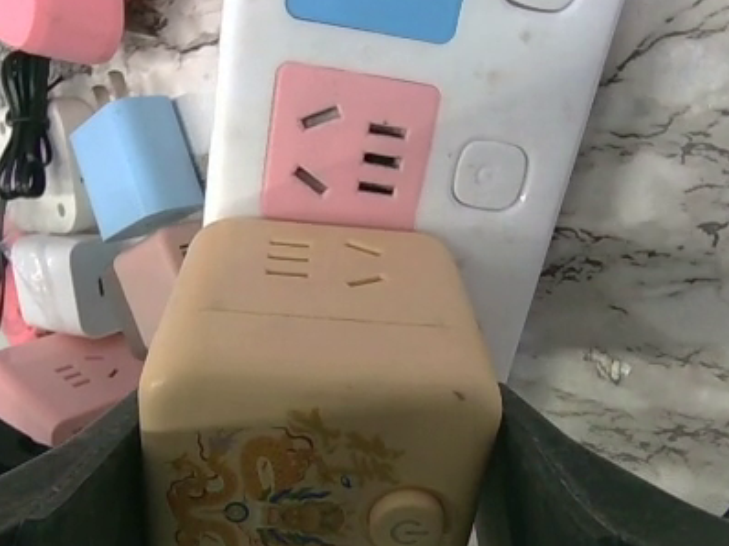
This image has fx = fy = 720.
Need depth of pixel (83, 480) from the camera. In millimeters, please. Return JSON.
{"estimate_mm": 94}
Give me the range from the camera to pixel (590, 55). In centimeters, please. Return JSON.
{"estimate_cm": 14.3}
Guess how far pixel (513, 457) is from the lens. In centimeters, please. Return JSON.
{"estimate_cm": 11.2}
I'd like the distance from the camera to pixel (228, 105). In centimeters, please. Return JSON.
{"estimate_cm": 14.6}
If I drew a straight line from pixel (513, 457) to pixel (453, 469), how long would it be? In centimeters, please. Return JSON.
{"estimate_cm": 1.0}
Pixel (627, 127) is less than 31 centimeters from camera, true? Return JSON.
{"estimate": true}
